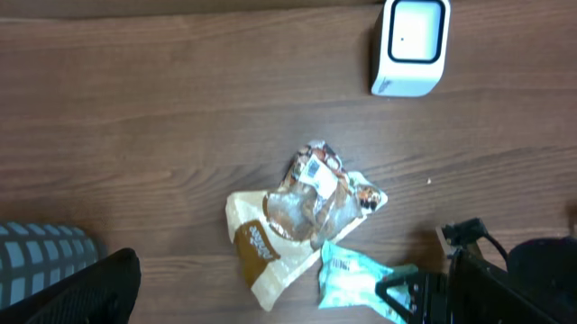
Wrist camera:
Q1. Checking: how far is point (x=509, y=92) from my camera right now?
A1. About 45.6 cm.

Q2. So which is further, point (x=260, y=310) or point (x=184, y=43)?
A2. Point (x=184, y=43).

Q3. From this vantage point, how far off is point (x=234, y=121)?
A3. About 44.3 cm.

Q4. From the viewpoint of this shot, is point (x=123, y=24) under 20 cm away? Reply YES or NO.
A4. NO.

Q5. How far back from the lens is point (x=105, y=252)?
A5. About 40.9 cm.

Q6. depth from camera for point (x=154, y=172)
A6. About 42.9 cm.

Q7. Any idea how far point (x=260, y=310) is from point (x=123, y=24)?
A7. About 48.9 cm.

